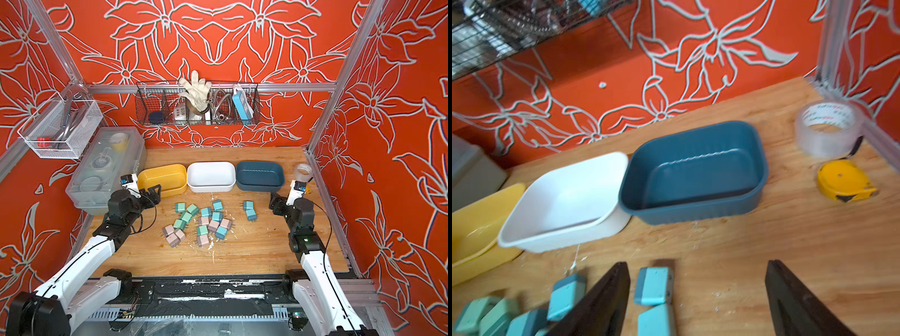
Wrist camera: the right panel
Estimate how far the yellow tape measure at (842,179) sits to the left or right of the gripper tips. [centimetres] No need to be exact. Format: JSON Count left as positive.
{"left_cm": -21}
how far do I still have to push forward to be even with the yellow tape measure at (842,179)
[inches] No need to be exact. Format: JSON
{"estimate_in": 7}
